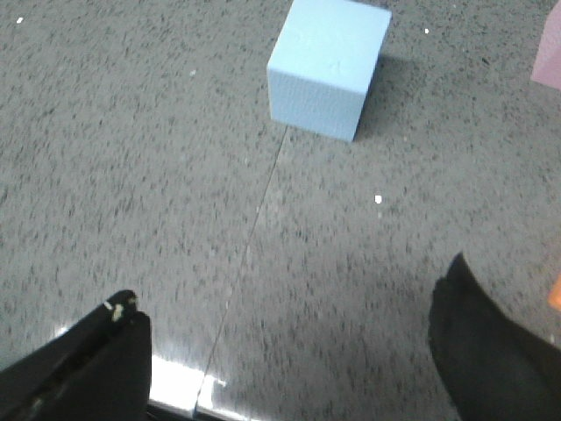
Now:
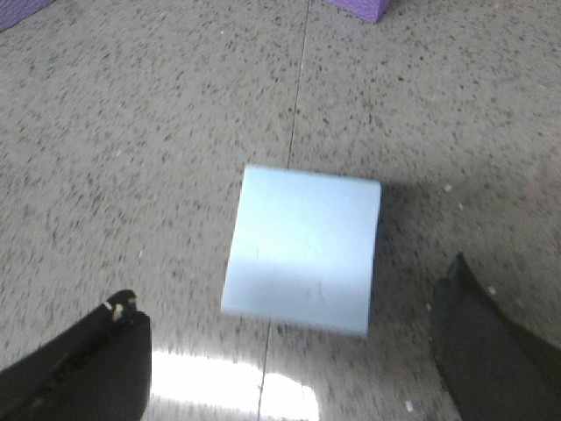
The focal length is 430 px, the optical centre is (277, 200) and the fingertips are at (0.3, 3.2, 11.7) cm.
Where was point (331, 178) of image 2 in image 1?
[358, 5]
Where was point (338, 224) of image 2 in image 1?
[358, 31]
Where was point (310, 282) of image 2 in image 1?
[332, 60]
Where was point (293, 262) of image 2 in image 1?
[323, 47]
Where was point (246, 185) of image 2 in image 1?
out of view
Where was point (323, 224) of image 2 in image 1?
[347, 29]
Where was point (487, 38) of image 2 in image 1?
out of view
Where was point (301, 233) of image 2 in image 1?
[331, 32]
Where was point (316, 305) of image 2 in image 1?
[335, 74]
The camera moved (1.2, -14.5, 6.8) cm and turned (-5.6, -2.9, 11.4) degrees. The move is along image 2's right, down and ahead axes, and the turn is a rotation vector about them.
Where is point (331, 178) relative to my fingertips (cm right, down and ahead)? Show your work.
Same point in image 1: (358, 5)
Lens distortion: small
Without the rotation = (358, 5) rotated by (5.6, 2.9, -11.4) degrees = (338, -65)
Parallax in y = -65 - 178 = -243 px
Pixels from centre = -65 - 200 = -265 px
Depth = (focal length × move down - pixels from centre × move ahead) / parallax = (430 × (-14.5) - (-265) × 6.8) / (-243) = (-6235 - (-1802)) / (-243) = -4433 / (-243) = 18.2 cm
Right of the camera = (x - centre x) × depth / focal length = (331 - 277) × 18.2 / 430 = 2.3 cm
Down from the camera = (y - centre y) × depth / focal length = (178 - 200) × 18.2 / 430 = -0.9 cm
Offset = (right, down, depth) - fingertips = (2.3, -0.9, 18.2) - (0.3, 3.2, 11.7) = (2.0, -4.1, 6.5) cm
Between the fingers? no
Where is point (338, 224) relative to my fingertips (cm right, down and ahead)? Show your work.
Same point in image 1: (358, 31)
Lens distortion: small
Without the rotation = (358, 31) rotated by (5.6, 2.9, -11.4) degrees = (344, -37)
Parallax in y = -37 - 224 = -261 px
Pixels from centre = -37 - 200 = -237 px
Depth = (focal length × move down - pixels from centre × move ahead) / parallax = (430 × (-14.5) - (-237) × 6.8) / (-261) = (-6235 - (-1611.6)) / (-261) = -4623.4 / (-261) = 17.7 cm
Right of the camera = (x - centre x) × depth / focal length = (338 - 277) × 17.7 / 430 = 2.5 cm
Down from the camera = (y - centre y) × depth / focal length = (224 - 200) × 17.7 / 430 = 1.0 cm
Offset = (right, down, depth) - fingertips = (2.5, 1.0, 17.7) - (0.3, 3.2, 11.7) = (2.2, -2.2, 6.0) cm
Between the fingers? no
